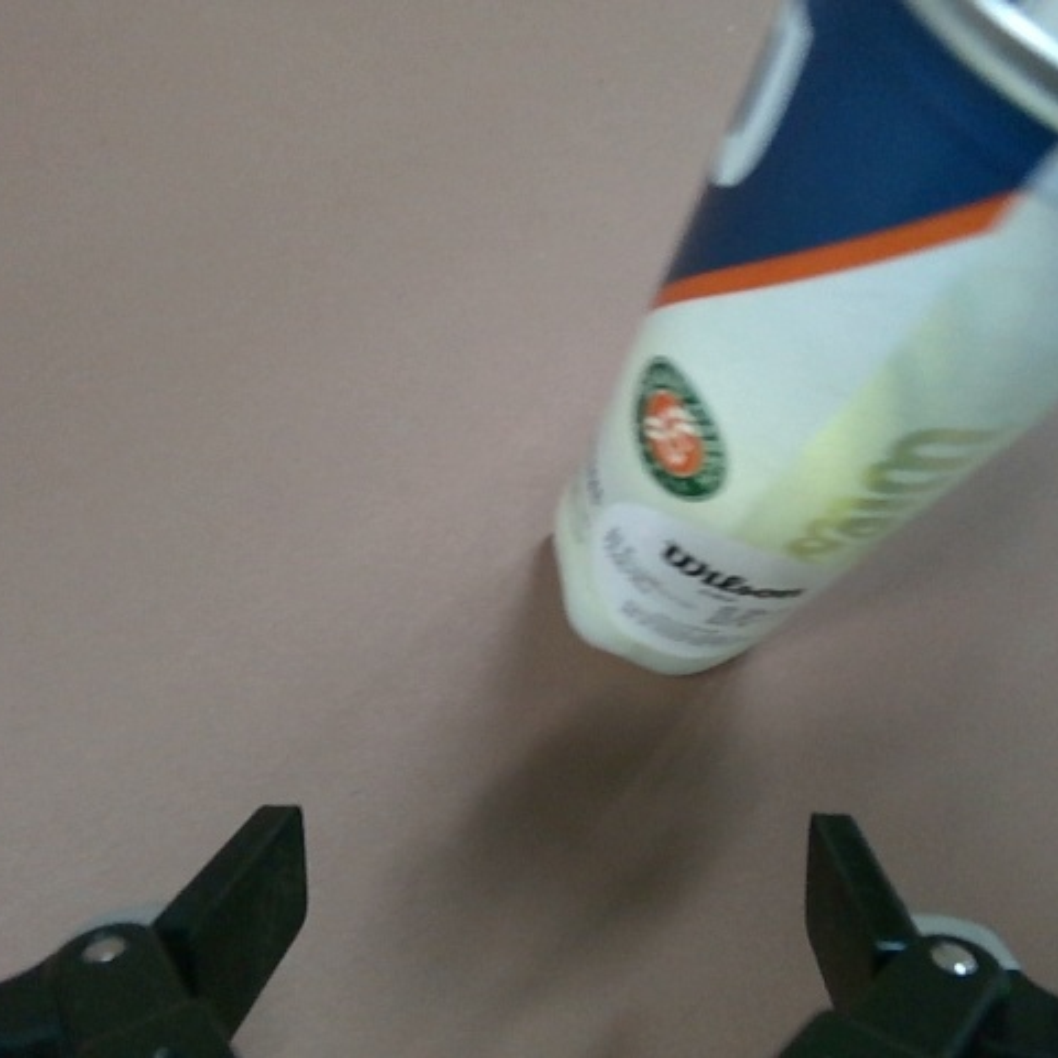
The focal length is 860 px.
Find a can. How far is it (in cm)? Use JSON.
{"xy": [781, 488], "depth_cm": 15.7}
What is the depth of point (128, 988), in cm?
9.6
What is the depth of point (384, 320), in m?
0.294
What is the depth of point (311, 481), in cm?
26.4
